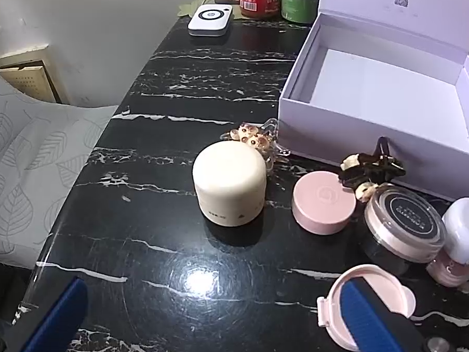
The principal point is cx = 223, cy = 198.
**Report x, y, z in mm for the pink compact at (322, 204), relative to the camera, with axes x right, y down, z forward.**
(80, 15, 229)

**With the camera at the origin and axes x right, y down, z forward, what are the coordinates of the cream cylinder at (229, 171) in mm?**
(10, -9, 223)

